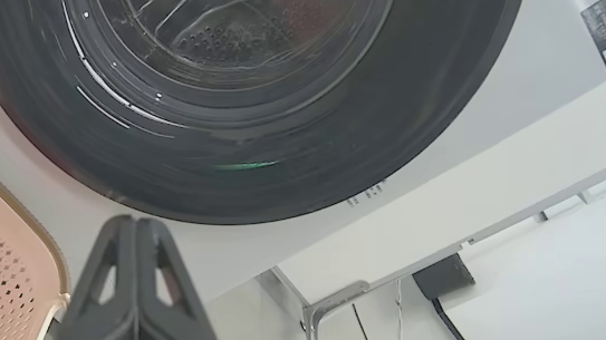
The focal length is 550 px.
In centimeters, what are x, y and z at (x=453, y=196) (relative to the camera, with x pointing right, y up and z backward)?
(29.2, -5.5, -120.8)

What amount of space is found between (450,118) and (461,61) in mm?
47

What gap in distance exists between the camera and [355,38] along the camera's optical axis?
0.496 metres

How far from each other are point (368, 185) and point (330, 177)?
0.033 m

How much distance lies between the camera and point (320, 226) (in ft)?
1.878

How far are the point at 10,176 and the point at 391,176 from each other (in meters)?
0.391

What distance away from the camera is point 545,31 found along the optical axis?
1.708ft

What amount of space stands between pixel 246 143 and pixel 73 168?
0.546 feet

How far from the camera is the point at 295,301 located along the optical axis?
1.392m

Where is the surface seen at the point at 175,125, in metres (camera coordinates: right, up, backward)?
(-0.114, 0.042, -0.493)

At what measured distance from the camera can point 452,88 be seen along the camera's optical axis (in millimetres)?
495

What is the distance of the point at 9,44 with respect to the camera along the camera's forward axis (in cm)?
42.8

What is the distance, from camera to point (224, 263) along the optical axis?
571mm

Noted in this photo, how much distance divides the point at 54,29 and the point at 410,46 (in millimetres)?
302

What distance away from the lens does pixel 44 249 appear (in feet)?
1.680

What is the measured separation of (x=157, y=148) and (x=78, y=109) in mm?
82

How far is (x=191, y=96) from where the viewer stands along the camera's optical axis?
1.664 feet

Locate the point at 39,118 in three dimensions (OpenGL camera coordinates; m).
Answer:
(-0.236, 0.048, -0.460)
